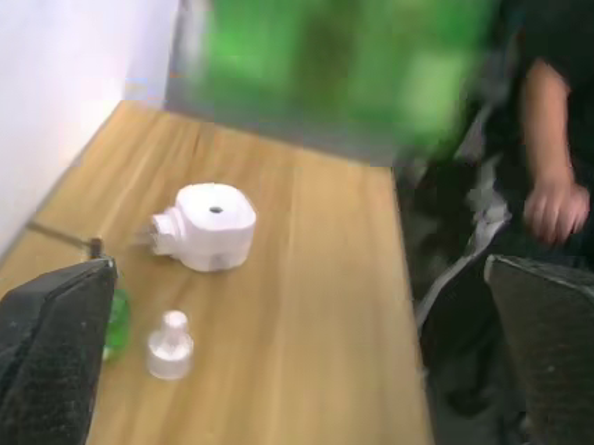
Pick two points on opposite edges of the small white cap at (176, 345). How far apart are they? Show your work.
Actual span ≈ 2.6 cm
Edge pixels: (148, 345), (192, 345)
Span in the image = 192 − 148 = 44 px
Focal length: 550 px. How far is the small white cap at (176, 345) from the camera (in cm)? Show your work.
Distance from the camera = focal length × actual span ÷ span in the image = 550 × 2.6 ÷ 44 = 32.5 cm
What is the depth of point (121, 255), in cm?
39.7
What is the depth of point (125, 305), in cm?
33.0
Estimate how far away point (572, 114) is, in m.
0.87
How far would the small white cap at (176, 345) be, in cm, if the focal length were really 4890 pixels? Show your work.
Distance from the camera = focal length × actual span ÷ span in the image = 4890 × 2.6 ÷ 44 = 289.0 cm
